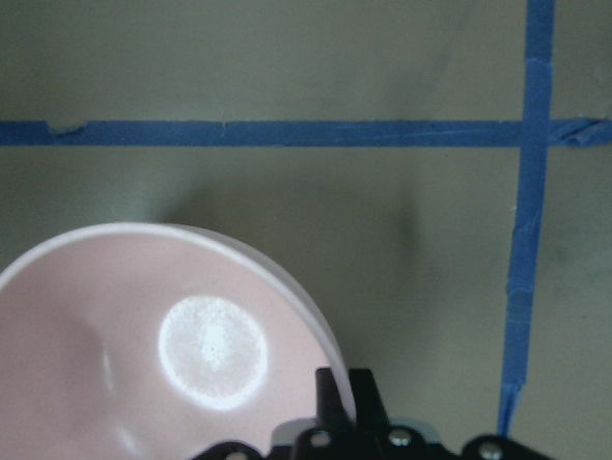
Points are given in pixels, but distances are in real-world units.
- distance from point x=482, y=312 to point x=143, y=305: 133 millimetres
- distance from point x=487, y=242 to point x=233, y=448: 126 millimetres
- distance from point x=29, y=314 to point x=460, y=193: 156 millimetres
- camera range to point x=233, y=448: 108 millimetres
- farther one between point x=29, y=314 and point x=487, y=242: point x=487, y=242
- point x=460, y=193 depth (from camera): 186 millimetres
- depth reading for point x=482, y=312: 193 millimetres
